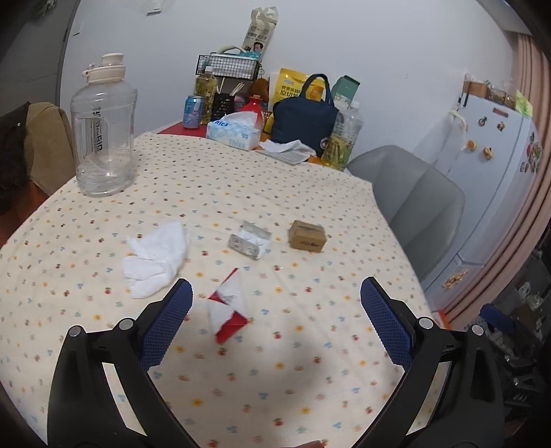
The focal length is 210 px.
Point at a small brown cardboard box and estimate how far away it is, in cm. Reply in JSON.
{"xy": [305, 237], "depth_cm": 28.0}
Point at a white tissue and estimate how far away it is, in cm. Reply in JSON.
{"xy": [159, 252], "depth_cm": 20.2}
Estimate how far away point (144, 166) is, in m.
0.362
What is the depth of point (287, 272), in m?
0.254
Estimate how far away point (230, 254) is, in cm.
25.2
